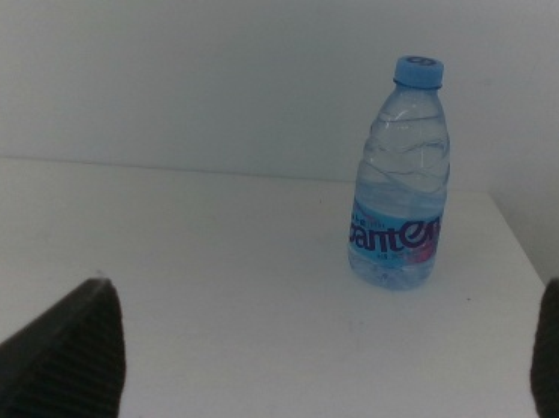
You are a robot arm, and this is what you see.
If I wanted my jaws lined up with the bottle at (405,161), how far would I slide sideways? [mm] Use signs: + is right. 64
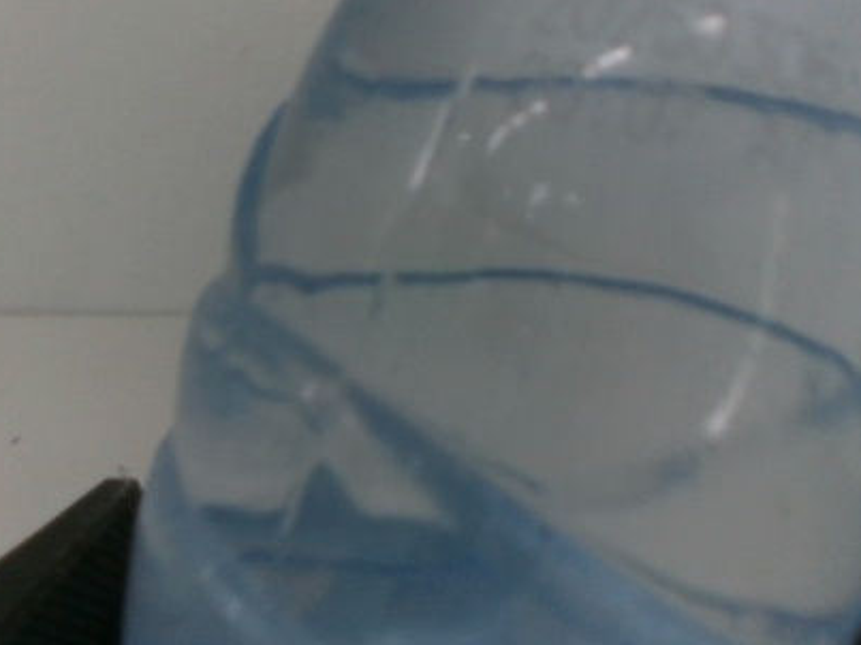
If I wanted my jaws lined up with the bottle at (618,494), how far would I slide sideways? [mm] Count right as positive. 47
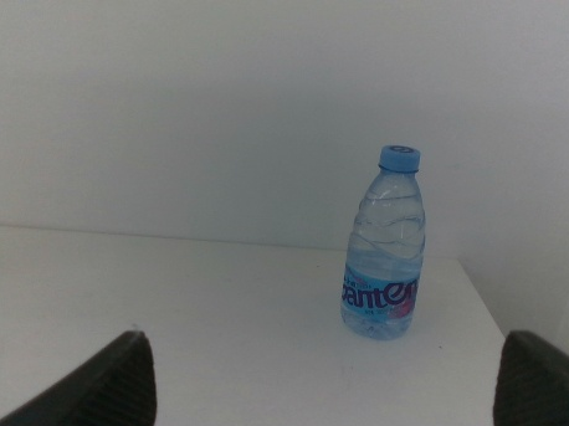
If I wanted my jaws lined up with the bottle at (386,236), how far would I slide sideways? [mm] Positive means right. 63
